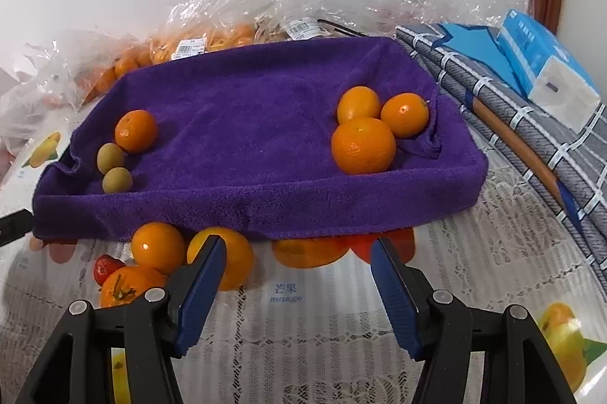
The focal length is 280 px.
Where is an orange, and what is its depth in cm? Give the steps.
Pixel: (361, 145)
Edges: (331, 147), (395, 144)
Apparent size = sqrt((395 - 331)**2 + (147 - 144)**2) = 64 px
Actual size ~ 4.0 cm
Depth = focal length * actual size / apparent size = 280 * 4.0 / 64 = 17.5 cm
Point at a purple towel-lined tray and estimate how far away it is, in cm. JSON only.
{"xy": [241, 157], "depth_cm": 20.4}
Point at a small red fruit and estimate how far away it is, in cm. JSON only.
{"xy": [106, 265], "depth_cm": 12.9}
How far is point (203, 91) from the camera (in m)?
0.28
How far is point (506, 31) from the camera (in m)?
0.25
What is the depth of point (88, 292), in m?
0.13
